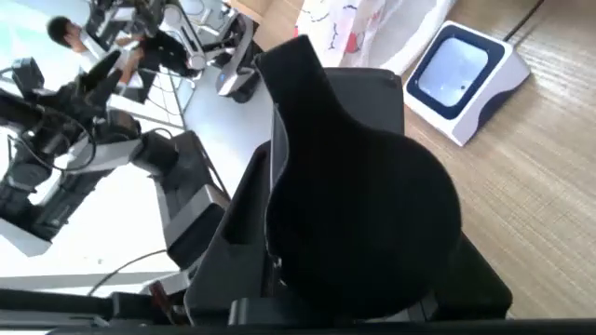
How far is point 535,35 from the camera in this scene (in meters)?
0.314

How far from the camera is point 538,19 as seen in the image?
31.5 cm

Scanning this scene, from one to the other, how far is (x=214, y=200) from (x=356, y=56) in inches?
14.30

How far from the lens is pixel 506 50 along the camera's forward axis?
0.307m

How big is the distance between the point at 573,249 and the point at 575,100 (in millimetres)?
135

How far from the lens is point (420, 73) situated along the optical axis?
383mm

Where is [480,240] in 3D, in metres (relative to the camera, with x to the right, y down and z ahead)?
(0.187, 0.077, 0.307)

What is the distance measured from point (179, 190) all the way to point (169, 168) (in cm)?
6.6

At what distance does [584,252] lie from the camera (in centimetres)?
25.1

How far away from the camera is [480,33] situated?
337mm

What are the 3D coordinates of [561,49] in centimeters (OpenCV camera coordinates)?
(25.8, -11.2, 29.5)

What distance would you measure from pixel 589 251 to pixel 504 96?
163 mm

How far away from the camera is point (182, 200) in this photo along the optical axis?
610 mm

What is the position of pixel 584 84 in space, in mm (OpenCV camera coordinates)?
(263, -73, 276)

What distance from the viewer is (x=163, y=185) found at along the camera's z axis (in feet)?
2.176

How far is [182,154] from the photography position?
682 millimetres

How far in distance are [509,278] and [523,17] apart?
0.273 metres
